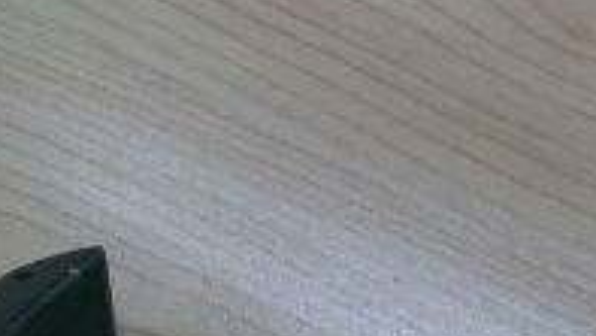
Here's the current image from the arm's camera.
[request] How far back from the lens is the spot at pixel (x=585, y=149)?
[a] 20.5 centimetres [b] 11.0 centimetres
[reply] b
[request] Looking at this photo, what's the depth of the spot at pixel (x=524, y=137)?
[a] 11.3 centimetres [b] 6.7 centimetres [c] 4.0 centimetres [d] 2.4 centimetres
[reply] a
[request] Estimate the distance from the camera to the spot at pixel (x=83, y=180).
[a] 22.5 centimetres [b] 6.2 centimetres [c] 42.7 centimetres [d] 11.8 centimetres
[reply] d
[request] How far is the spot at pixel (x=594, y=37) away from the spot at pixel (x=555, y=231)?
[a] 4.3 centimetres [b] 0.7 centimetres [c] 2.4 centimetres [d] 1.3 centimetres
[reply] a
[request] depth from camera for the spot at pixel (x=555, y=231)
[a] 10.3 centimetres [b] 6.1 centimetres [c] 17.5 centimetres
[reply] a
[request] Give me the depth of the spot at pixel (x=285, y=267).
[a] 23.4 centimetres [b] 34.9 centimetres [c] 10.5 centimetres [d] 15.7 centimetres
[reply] c
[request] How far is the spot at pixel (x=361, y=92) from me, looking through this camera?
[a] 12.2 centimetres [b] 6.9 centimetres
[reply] a
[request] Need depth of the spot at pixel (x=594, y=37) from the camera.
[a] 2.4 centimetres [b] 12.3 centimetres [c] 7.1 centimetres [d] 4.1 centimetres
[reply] b
